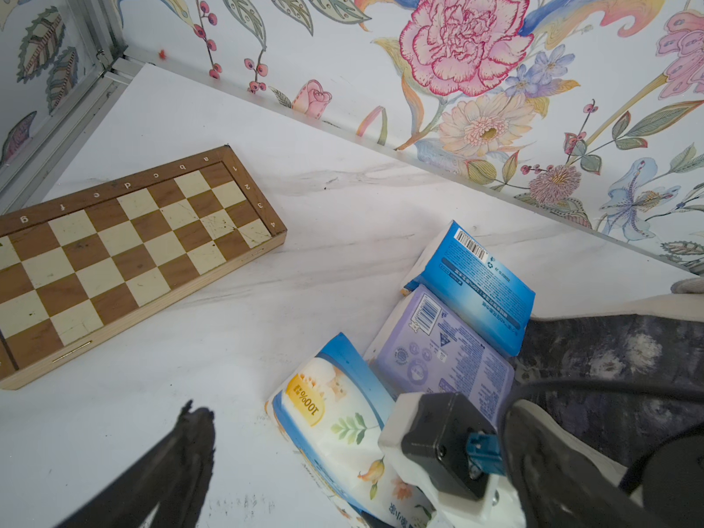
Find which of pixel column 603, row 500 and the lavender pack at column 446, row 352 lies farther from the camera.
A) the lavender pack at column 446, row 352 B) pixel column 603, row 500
A) the lavender pack at column 446, row 352

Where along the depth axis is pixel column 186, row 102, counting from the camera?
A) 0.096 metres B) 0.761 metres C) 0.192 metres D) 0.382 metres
D) 0.382 metres

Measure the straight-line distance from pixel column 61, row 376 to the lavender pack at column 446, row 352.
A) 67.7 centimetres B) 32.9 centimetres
B) 32.9 centimetres

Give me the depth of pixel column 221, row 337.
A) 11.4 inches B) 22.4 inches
A) 11.4 inches

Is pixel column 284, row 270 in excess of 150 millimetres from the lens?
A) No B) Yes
B) Yes

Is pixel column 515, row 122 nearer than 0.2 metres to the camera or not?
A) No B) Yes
A) No

